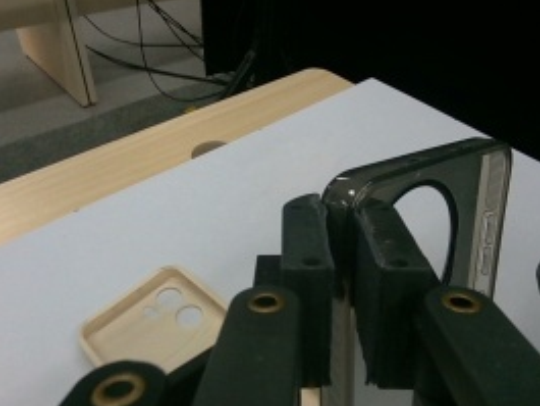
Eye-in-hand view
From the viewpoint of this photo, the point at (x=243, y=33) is 1.50m away.
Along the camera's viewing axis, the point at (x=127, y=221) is 0.37m out.
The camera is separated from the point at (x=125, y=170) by 0.45m.
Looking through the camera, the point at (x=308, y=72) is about 0.63m away.
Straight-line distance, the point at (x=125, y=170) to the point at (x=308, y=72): 0.31m.
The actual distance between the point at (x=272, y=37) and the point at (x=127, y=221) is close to 1.19m.
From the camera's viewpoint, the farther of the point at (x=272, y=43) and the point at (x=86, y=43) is the point at (x=86, y=43).
